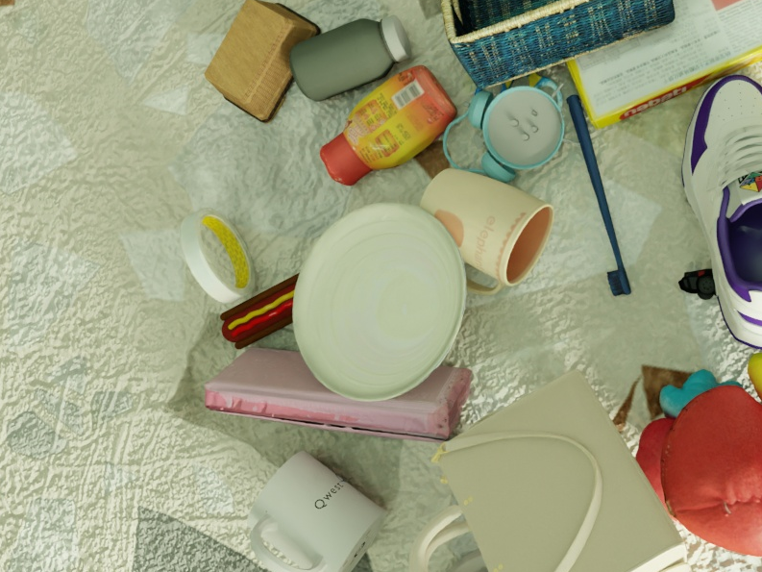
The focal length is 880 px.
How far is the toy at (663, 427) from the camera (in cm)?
75.6
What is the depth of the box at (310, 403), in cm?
81.6
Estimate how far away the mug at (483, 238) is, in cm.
80.2
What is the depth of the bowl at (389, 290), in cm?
79.4
